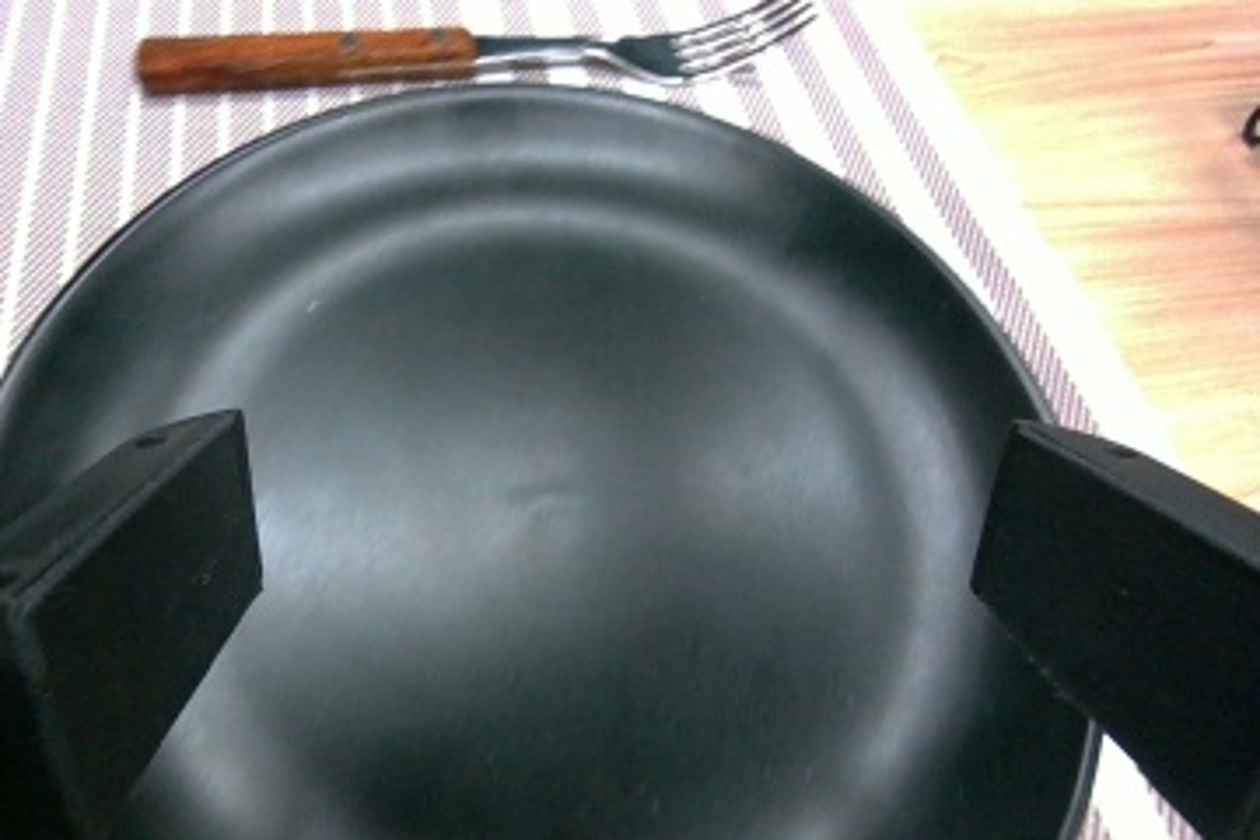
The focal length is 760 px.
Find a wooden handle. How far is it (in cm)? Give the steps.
Pixel: (229, 61)
Opposite edges: (137, 68), (473, 51)
Apparent size = √((473 − 137)² + (68 − 51)²) = 336 px
Physical size ≈ 9.7 cm
Distance = focal length × physical size / apparent size = 760 × 9.7 / 336 = 21.9 cm
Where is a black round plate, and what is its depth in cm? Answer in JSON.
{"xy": [631, 393], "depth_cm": 18.0}
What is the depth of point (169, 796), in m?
0.134
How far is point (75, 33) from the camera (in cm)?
23.4
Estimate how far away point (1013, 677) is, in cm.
14.5
